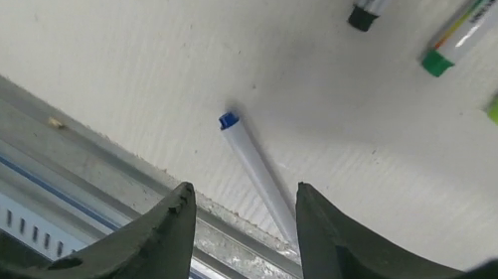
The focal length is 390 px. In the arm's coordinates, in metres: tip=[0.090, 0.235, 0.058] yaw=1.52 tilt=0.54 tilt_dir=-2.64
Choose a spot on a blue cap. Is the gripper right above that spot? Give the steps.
Blue cap: pixel (230, 119)
Where the gripper would land: (272, 148)
Offset right in the image ~ -0.019 m
Offset up in the image ~ 0.014 m
Image right, in the arm's axes = (cos(yaw), sin(yaw)) = (cos(1.52), sin(1.52)) = (0.051, 0.999)
Image up, in the arm's axes = (-sin(yaw), cos(yaw)) = (-0.999, 0.051)
Move = offset right * image right + offset up * image up = -0.019 * (0.051, 0.999) + 0.014 * (-0.999, 0.051) = (-0.015, -0.018) m
Target = tip + move = (0.090, 0.235) + (-0.015, -0.018) = (0.075, 0.217) m
Length of the move = sqrt((-0.015)**2 + (-0.018)**2) = 0.023 m
Lined up (within 0.02 m)? 0.023 >= 0.02, so no
